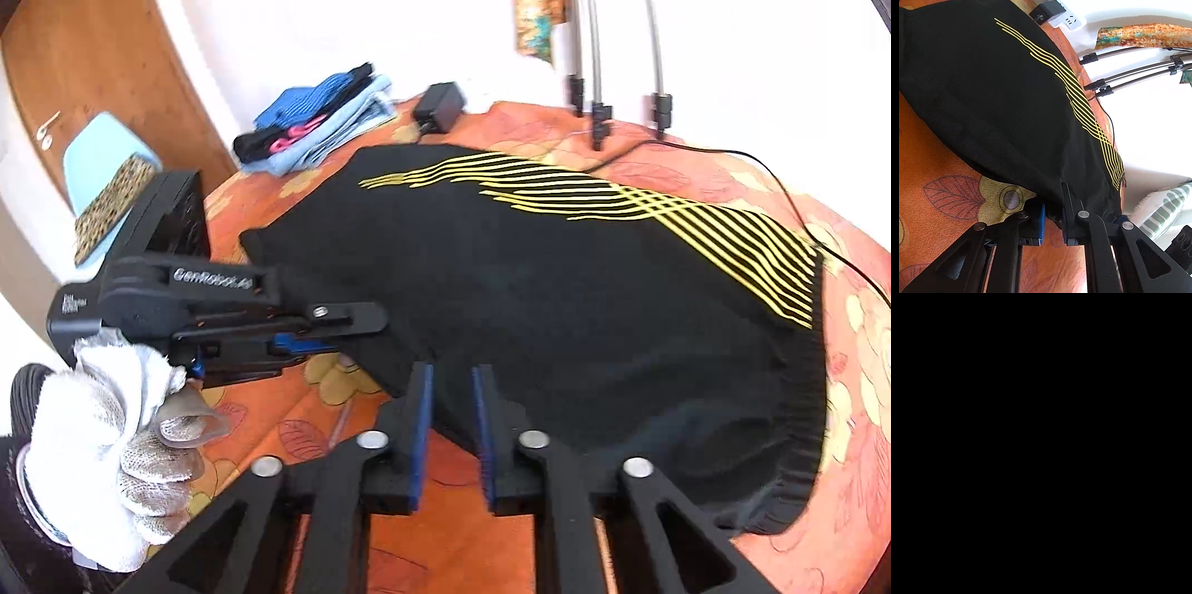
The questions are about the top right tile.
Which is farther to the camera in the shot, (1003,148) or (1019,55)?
(1019,55)

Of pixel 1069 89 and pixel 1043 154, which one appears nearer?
pixel 1043 154

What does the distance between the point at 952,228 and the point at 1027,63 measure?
0.17 meters

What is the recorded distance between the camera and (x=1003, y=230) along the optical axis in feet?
0.20

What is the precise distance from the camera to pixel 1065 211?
82 millimetres

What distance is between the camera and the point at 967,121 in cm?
8.8

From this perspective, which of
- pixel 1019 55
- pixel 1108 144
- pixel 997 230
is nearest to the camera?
pixel 997 230

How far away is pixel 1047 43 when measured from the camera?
16.8cm

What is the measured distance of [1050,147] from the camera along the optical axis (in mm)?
150

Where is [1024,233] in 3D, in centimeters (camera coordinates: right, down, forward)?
(-1.2, 4.5, 6.5)

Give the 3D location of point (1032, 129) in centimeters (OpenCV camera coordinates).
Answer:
(-1.2, -1.6, 13.6)

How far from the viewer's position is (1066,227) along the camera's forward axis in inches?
2.77

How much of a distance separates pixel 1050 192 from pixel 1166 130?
505mm

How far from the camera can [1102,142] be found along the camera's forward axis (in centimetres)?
27.8

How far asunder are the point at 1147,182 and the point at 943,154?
80.7cm

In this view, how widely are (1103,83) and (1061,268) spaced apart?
1.174 ft

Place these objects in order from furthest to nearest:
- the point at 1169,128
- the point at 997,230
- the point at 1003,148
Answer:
the point at 1169,128
the point at 1003,148
the point at 997,230

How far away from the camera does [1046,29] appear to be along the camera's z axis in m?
0.22

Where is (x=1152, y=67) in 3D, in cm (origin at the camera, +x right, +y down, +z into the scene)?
(22.7, -17.4, 21.1)

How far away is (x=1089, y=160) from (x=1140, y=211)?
0.53 metres

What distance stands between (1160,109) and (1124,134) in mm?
169

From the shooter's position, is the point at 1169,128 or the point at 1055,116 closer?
the point at 1055,116

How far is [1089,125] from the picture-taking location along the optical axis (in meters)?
0.25
